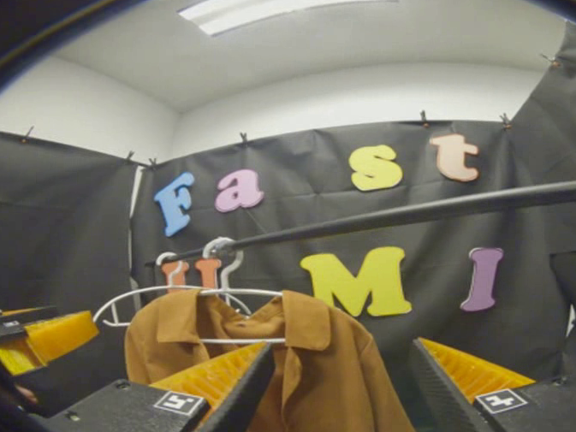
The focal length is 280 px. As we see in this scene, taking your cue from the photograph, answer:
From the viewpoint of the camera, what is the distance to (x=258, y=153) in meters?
1.486

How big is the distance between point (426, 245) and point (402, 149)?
0.557m

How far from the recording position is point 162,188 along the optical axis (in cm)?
183.4

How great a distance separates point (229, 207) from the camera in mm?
1445

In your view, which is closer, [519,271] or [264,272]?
[519,271]

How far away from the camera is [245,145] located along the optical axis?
1551 mm

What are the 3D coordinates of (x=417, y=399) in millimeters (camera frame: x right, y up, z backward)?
(466, -752, -742)

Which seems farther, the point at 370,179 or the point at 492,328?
the point at 370,179

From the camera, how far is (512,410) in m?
0.045

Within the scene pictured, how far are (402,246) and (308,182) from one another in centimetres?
54.7

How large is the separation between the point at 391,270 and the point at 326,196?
467 millimetres

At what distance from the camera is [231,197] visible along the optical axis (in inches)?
57.63

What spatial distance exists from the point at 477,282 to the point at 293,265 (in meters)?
0.742

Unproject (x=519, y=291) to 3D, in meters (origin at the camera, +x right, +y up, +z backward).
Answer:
(0.902, -0.284, -0.794)

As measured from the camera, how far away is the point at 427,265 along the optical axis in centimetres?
92.6

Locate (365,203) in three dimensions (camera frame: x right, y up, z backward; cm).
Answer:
(31.3, 6.8, -113.0)

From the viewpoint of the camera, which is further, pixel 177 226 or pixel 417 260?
pixel 177 226

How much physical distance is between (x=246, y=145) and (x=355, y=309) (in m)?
1.136

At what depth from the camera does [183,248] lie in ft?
5.042

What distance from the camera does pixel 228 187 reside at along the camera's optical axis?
59.06 inches

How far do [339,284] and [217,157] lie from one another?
1.112 meters
